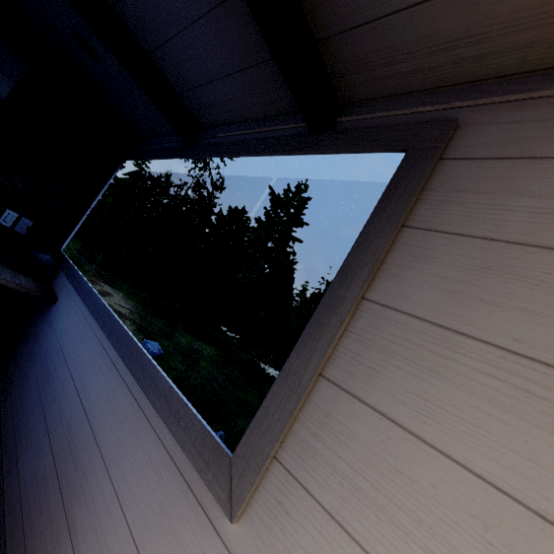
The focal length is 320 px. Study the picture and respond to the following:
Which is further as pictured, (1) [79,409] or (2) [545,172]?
(1) [79,409]

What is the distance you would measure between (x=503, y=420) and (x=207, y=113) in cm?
196

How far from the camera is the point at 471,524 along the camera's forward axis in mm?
477

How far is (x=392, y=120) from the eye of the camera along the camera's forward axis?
1.05 meters

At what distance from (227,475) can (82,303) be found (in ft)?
5.29

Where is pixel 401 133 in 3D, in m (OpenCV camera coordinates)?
(0.38, -0.43, 0.97)

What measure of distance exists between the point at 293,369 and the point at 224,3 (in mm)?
1314

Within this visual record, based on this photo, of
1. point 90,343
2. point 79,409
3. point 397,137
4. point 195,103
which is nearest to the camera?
point 397,137

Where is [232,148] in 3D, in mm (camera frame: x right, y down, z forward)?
(-227, -652, 1650)

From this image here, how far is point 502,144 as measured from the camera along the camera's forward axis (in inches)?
30.5

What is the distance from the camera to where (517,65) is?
0.81 meters

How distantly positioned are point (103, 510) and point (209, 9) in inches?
71.2

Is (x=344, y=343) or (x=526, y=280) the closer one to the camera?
(x=526, y=280)

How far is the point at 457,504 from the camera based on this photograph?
499mm

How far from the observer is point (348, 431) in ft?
2.15

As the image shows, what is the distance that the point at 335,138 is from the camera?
1.16m

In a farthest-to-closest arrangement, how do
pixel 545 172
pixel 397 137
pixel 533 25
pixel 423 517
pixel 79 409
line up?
1. pixel 79 409
2. pixel 397 137
3. pixel 533 25
4. pixel 545 172
5. pixel 423 517

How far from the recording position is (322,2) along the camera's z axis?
0.98m

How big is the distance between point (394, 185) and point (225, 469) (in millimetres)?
872

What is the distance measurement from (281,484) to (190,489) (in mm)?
294

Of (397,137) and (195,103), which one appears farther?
(195,103)

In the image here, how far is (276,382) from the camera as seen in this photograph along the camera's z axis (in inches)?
31.5

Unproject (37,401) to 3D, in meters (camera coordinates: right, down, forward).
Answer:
(-1.25, 0.66, 1.64)
